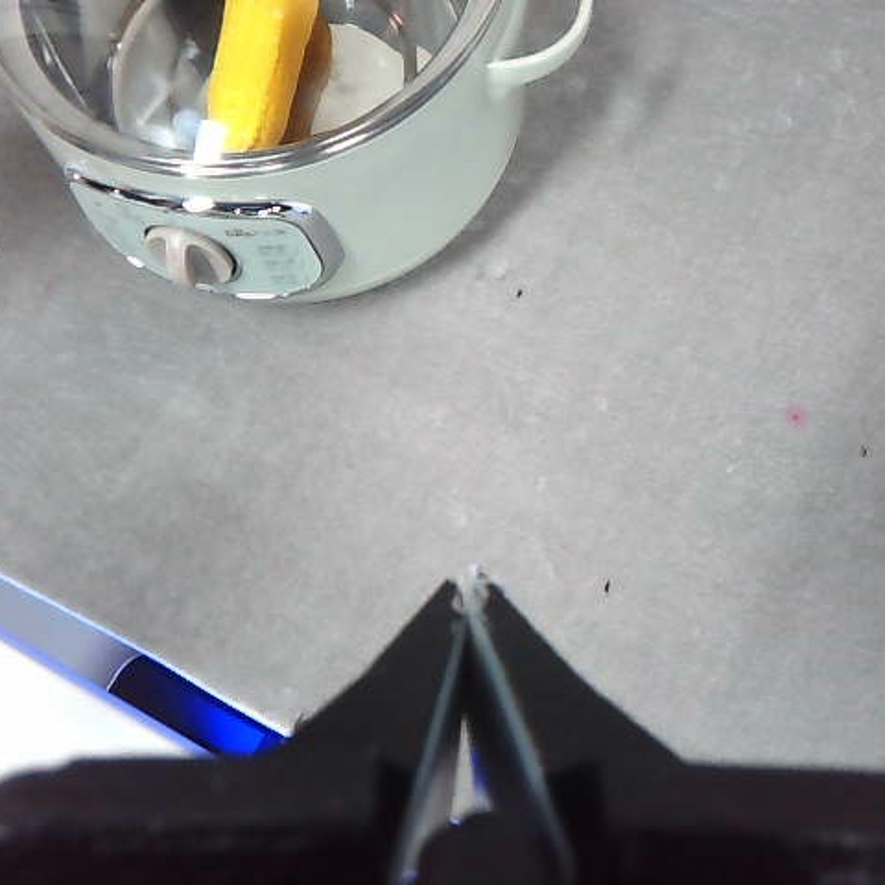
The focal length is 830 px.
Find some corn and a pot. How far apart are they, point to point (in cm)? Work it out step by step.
Corn: pixel (262, 63), depth ≈ 39.8 cm
Pot: pixel (406, 183), depth ≈ 37.2 cm
Gap across the image ≈ 9.5 cm
Depth gap = 39.8 - 37.2 = 2.6 cm
Straight-line distance = √(gap across the image² + depth gap²) = √(9.5² + 2.6²) = 9.8 cm
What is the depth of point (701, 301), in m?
0.454
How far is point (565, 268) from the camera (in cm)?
46.3
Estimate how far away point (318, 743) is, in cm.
8.0
